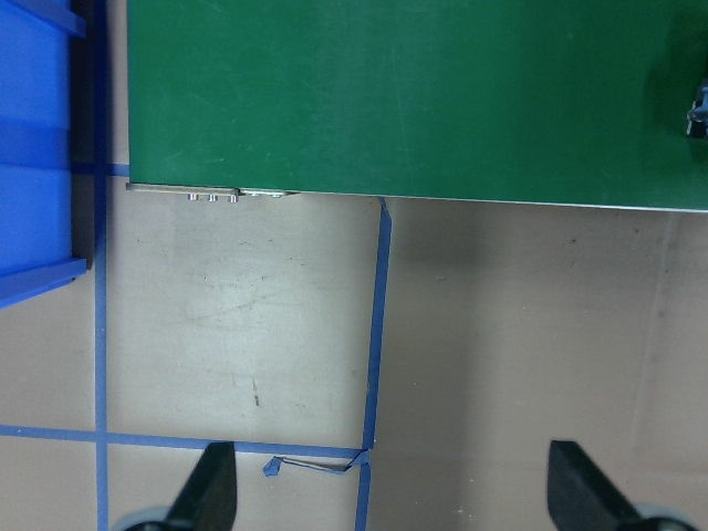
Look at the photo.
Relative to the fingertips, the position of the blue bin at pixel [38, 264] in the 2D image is higher.
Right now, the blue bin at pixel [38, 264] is 340 mm from the gripper tips.
